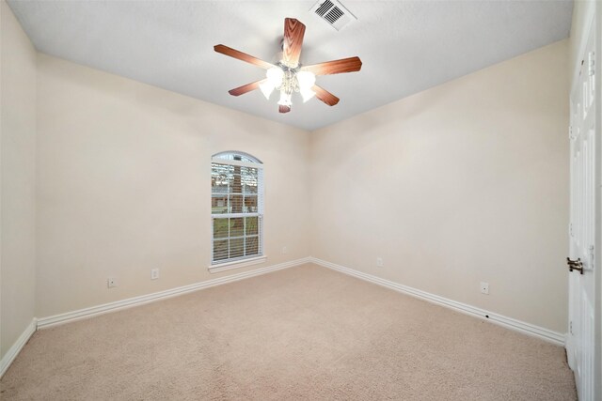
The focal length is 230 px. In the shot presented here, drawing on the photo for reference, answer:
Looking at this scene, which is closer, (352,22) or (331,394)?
(331,394)

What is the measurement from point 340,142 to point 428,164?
5.14ft

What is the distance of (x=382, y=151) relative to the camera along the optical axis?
3.37 m

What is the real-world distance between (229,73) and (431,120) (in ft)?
8.11

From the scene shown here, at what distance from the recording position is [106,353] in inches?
72.5

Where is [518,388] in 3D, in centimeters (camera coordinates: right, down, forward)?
(145, 126, 152)

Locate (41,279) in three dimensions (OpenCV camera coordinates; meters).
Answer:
(-2.50, 0.76, 2.20)

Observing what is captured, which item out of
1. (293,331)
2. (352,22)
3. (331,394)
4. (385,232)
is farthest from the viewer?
(385,232)

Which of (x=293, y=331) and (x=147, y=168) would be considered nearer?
(x=293, y=331)

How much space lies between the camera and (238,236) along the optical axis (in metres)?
3.71

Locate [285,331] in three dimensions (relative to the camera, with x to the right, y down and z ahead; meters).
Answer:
(-0.15, 1.25, 2.18)

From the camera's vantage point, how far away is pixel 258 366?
171 cm

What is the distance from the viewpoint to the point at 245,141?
12.1 feet

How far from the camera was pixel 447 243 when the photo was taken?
8.86ft

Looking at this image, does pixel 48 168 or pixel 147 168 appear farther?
pixel 147 168

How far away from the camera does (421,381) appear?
1.57 m

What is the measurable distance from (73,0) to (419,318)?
13.1 ft

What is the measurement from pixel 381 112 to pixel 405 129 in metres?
0.50

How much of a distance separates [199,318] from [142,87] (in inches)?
109

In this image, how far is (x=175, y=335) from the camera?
2.10m

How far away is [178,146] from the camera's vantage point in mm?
3023

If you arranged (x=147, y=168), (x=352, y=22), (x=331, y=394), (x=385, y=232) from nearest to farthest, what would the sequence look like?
(x=331, y=394) → (x=352, y=22) → (x=147, y=168) → (x=385, y=232)

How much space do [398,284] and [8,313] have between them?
3846mm
